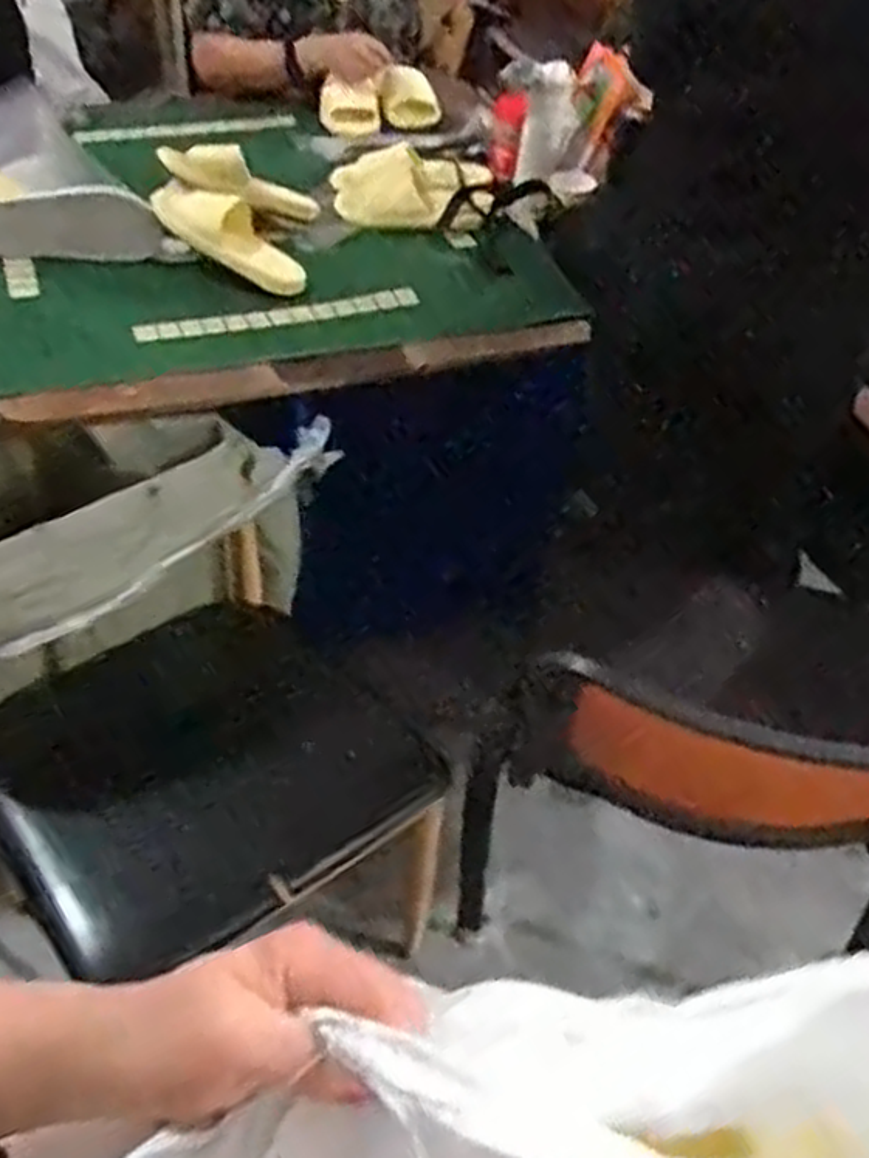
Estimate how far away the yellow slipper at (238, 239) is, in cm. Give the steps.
Opposite edges: (155, 191), (307, 279)
Physical size parallel to the image plane ≈ 27.3 cm
Apparent size = √((307 − 155)² + (279 − 191)²) = 176 px
Focal length ≈ 1100 px
Distance = focal length × physical size / apparent size = 1100 × 27.3 / 176 = 170.6 cm
